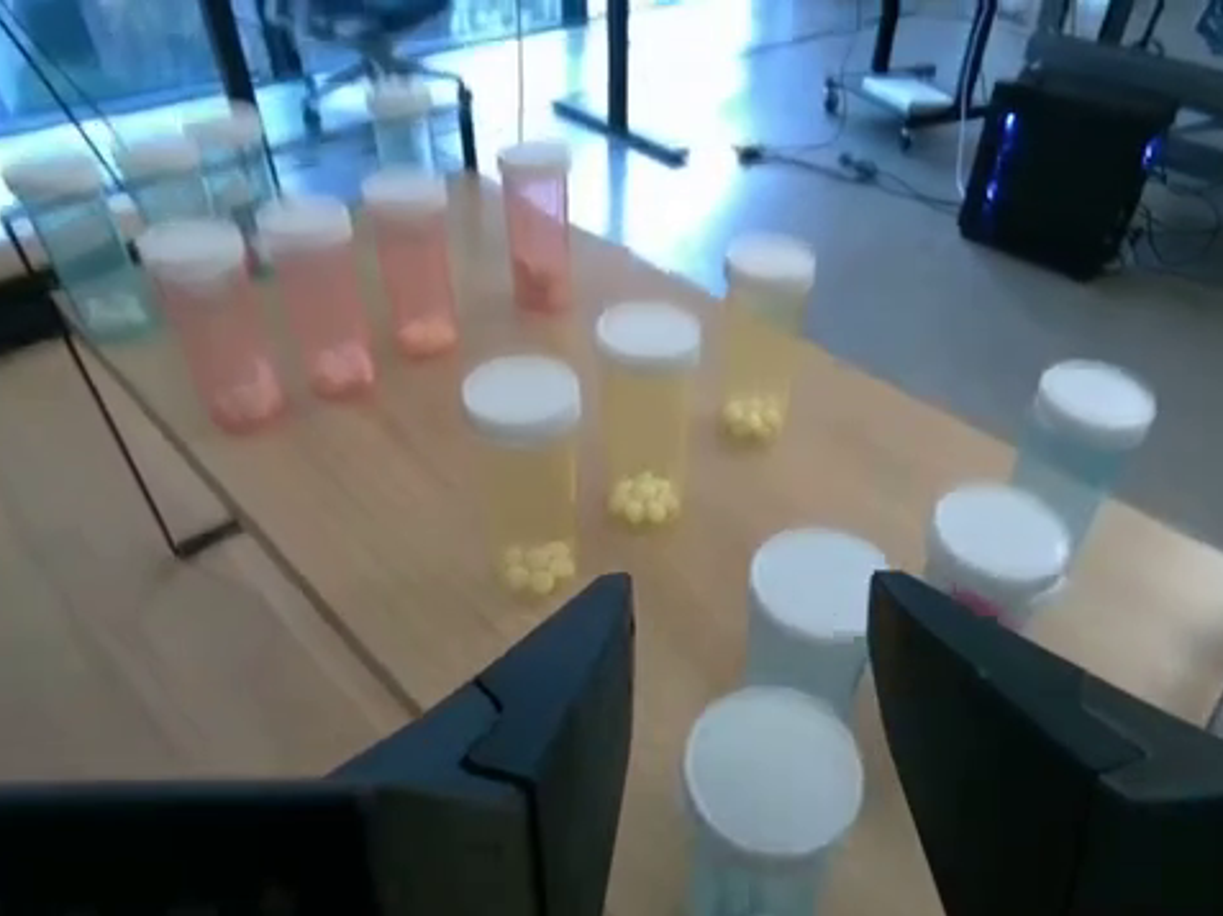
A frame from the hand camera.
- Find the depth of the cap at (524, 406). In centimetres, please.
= 18
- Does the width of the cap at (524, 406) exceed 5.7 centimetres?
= no
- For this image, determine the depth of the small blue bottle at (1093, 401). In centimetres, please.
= 19
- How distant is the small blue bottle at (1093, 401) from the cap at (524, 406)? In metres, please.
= 0.13
